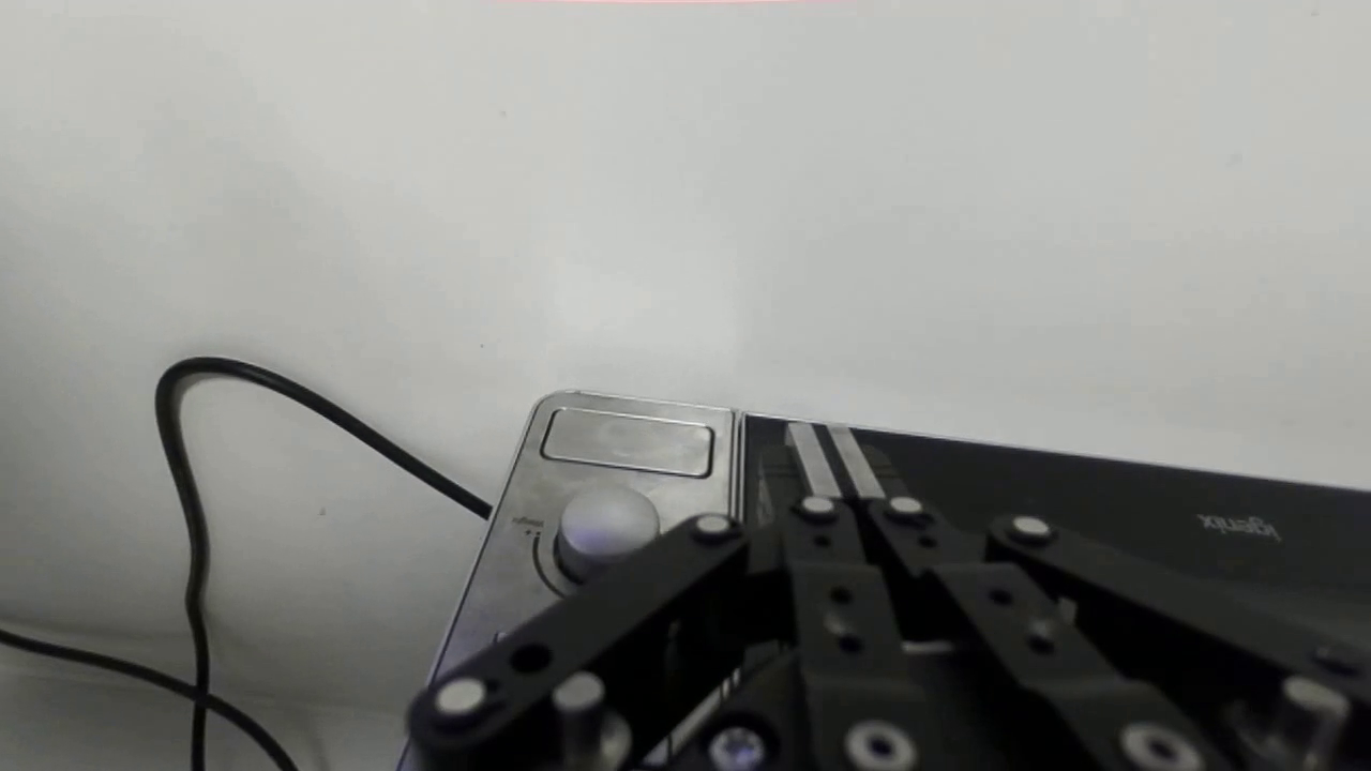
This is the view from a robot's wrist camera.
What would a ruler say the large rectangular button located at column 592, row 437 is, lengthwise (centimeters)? 6.0 cm
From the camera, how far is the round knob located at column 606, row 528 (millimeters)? 218 mm
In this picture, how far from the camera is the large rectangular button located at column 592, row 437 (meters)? 0.265 m
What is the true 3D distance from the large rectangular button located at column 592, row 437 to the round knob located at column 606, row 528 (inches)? 2.1 in
